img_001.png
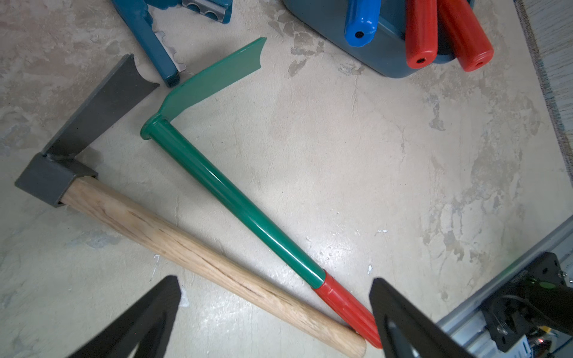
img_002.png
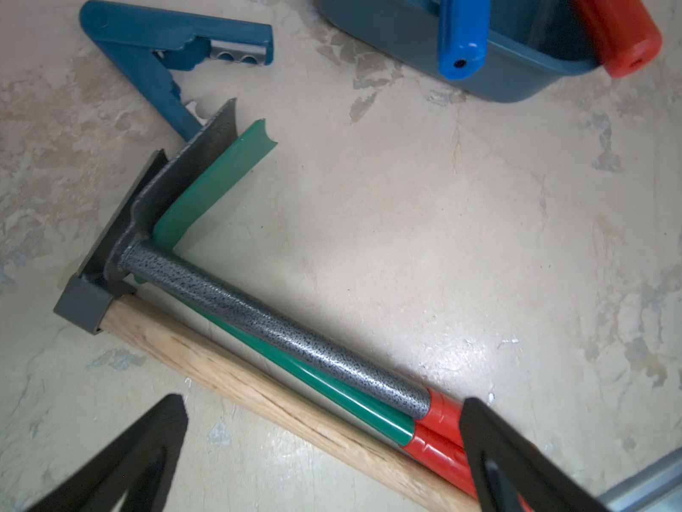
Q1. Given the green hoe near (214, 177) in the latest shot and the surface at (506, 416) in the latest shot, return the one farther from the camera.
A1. The surface at (506, 416) in the latest shot is deeper.

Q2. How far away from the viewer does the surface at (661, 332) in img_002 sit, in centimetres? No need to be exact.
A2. Looks like 28 cm.

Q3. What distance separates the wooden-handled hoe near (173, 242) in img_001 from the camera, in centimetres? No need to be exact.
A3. It's 18 cm away.

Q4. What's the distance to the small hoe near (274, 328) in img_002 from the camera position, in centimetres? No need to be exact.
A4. Somewhere near 19 cm.

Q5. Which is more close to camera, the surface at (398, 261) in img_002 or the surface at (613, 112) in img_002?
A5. The surface at (398, 261) in img_002, it seems.

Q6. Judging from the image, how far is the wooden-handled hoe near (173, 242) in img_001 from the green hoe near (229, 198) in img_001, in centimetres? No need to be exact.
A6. Best guess: 6 cm.

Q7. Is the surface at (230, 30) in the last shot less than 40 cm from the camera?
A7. Yes.

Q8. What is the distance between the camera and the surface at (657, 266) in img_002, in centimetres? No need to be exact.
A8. Approximately 29 cm.

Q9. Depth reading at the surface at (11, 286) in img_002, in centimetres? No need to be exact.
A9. 20 cm or so.

